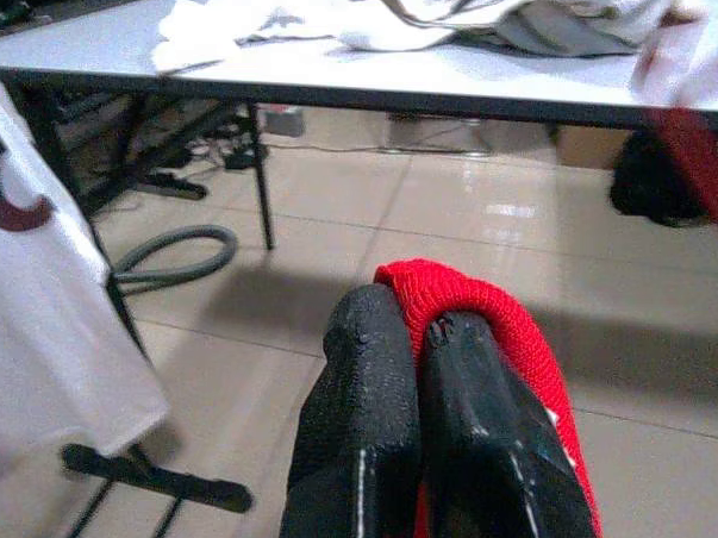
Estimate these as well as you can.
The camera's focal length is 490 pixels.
### depth check: point [425, 493] vs point [27, 113], which is farther
A: point [425, 493] B: point [27, 113]
B

### What's the as-the-crow-flies distance from point [425, 493] to point [75, 291]?
A: 17 centimetres B: 31 centimetres C: 9 centimetres D: 56 centimetres
D

### point [7, 329] or point [426, 446] nearer to camera
A: point [426, 446] B: point [7, 329]
A

### I need to know which of point [351, 396] and point [75, 291] is farther from the camera.
A: point [351, 396] B: point [75, 291]
B

### Point [64, 313] is how far from the camera?
A: 53 centimetres B: 114 centimetres
A

### Not the pixel distance, the real one: how far is point [64, 313] from point [426, 446]?
A: 121 centimetres B: 57 centimetres
B

### Report the point-to-point distance between point [7, 329] and point [27, 113].
A: 26 centimetres B: 18 centimetres
A

